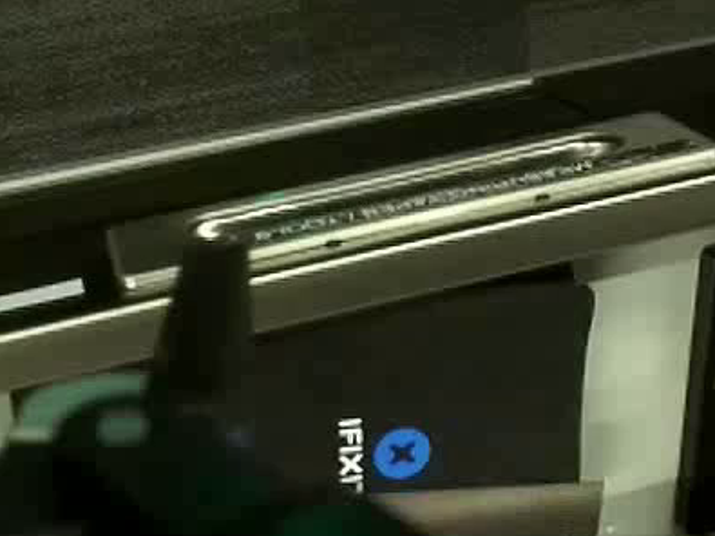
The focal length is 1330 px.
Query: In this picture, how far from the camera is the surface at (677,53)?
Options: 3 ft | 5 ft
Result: 5 ft
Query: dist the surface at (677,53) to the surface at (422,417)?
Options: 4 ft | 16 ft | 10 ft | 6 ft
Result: 4 ft
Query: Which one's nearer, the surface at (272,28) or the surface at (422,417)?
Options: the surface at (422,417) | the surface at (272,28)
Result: the surface at (422,417)
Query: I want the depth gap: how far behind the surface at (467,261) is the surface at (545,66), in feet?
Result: 4 ft
